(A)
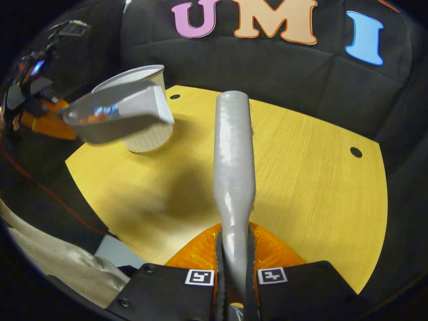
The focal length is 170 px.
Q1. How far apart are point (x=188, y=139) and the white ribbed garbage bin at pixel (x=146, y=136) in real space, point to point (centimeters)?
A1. 12.9 centimeters.

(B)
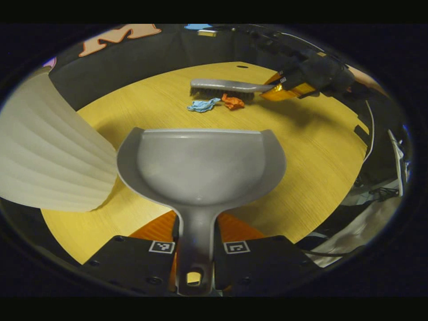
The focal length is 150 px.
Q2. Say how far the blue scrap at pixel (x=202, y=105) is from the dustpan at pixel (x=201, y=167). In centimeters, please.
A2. 19.8 centimeters.

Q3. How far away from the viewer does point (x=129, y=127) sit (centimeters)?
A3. 28.5 centimeters.

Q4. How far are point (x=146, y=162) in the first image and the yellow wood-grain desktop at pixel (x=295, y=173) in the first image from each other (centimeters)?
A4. 38.9 centimeters.

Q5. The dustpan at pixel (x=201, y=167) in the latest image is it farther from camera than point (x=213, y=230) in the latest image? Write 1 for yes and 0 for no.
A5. 1

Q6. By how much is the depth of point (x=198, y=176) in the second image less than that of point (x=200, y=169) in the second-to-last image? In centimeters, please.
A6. 24.3 centimeters.

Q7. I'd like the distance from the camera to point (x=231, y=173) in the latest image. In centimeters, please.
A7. 17.4 centimeters.

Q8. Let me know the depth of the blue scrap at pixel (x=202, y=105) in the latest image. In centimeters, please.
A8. 30.1 centimeters.

